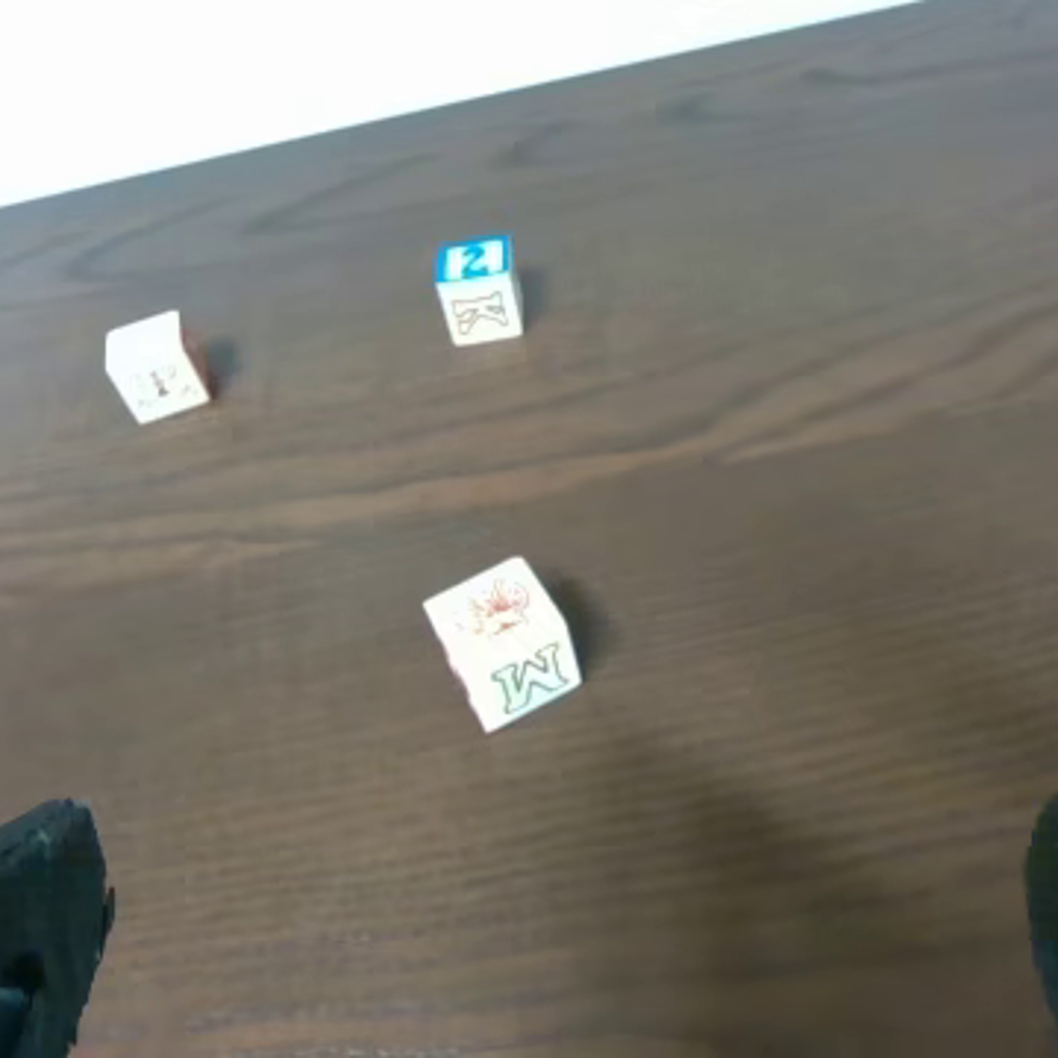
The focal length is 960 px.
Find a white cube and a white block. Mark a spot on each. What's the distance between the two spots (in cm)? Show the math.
White cube: at (480, 292), depth ≈ 37.2 cm
White block: at (498, 621), depth ≈ 25.5 cm
Gap in the image plane ≈ 11.7 cm
Depth gap = 37.2 - 25.5 = 11.7 cm
Total distance = √(gap in the image plane² + depth gap²) = √(11.7² + 11.7²) = 16.5 cm
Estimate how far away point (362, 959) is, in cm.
22.6
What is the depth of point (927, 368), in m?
0.334
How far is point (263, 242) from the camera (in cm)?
48.2
